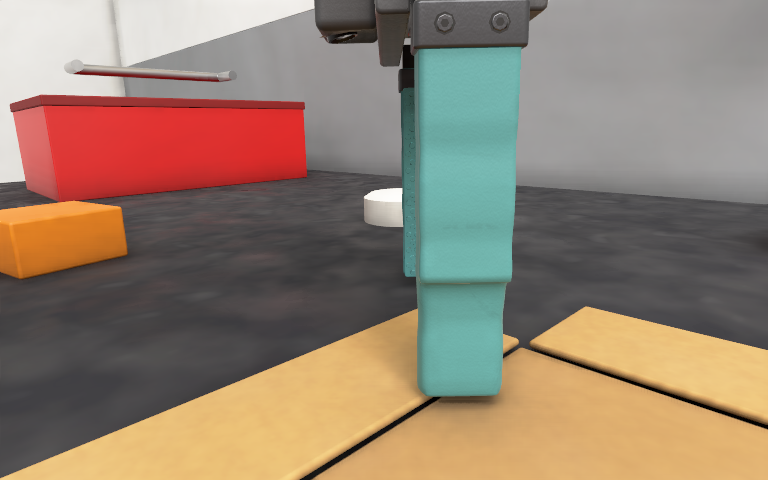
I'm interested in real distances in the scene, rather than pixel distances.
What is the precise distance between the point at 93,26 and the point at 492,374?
6.746 ft

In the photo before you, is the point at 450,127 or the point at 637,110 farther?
the point at 637,110

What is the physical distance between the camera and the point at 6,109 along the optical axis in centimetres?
157.6

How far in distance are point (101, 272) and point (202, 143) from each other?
465 mm

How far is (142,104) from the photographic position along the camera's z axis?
0.655 meters

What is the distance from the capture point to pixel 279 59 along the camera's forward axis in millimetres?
1084

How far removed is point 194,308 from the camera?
0.771 feet

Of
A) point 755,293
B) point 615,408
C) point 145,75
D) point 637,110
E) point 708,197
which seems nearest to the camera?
point 615,408

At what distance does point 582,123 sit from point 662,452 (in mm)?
583

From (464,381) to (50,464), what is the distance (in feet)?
0.353

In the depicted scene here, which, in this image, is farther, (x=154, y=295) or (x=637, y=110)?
(x=637, y=110)

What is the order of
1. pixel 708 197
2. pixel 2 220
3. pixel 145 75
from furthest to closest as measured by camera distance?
pixel 145 75, pixel 708 197, pixel 2 220

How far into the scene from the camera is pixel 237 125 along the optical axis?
2.486 feet

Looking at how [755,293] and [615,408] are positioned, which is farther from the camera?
[755,293]

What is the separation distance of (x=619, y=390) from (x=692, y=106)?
518 millimetres

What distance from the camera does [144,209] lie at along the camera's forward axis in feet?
1.779

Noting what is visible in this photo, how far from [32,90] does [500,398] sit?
6.502ft

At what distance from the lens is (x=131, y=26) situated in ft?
5.444

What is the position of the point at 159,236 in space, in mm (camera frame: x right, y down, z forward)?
(-186, -3, 399)

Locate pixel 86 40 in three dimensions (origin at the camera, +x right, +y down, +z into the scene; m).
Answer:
(-1.049, -0.703, 1.702)

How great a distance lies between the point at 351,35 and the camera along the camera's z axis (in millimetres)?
185

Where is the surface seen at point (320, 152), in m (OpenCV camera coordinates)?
(-0.136, -0.188, 1.037)

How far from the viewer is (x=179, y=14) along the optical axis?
139.1 centimetres
